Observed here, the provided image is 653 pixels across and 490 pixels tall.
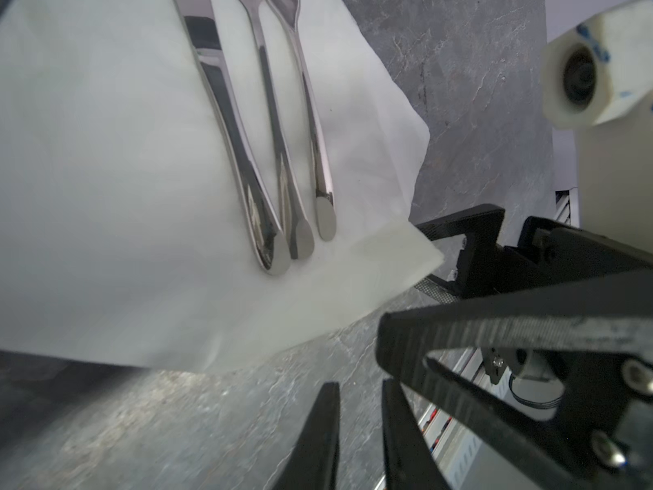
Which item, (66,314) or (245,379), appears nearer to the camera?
(66,314)

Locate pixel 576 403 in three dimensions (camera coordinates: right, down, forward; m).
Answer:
(0.073, 0.043, 0.073)

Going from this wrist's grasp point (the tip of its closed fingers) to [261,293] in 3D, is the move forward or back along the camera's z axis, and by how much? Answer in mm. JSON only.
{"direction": "forward", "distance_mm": 50}

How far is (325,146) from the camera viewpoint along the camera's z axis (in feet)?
0.526

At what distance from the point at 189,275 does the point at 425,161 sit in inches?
7.40

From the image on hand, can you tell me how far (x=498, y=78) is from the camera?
291 millimetres

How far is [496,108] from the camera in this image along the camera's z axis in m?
0.292

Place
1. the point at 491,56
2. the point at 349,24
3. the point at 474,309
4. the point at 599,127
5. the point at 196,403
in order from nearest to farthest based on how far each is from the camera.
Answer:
the point at 474,309 < the point at 599,127 < the point at 196,403 < the point at 349,24 < the point at 491,56

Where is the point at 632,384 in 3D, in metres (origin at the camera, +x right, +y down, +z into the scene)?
(0.074, 0.032, 0.060)

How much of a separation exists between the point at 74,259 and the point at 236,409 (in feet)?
0.305

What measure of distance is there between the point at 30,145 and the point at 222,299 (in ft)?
0.261

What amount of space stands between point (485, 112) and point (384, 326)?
29.7cm

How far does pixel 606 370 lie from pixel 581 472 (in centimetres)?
2.8

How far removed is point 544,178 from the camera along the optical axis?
1.333ft

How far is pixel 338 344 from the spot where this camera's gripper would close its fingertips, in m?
0.085

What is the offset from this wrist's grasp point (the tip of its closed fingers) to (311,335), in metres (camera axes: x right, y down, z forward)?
(-0.017, 0.000, 0.070)

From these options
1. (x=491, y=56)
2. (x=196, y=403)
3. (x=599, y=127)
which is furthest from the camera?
(x=491, y=56)

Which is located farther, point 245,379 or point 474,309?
point 245,379

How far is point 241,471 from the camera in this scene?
14.9 cm

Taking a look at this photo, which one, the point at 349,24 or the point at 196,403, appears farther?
the point at 349,24

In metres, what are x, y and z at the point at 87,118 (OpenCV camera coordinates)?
(-0.082, -0.041, 0.104)

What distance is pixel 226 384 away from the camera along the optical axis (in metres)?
0.141

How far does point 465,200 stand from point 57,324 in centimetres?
28.8

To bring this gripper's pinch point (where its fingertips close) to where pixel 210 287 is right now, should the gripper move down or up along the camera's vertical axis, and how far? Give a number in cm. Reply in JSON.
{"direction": "up", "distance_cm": 3.1}

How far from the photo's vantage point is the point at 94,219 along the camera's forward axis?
107 mm

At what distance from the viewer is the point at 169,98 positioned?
117 millimetres

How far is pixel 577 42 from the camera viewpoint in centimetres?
8.5
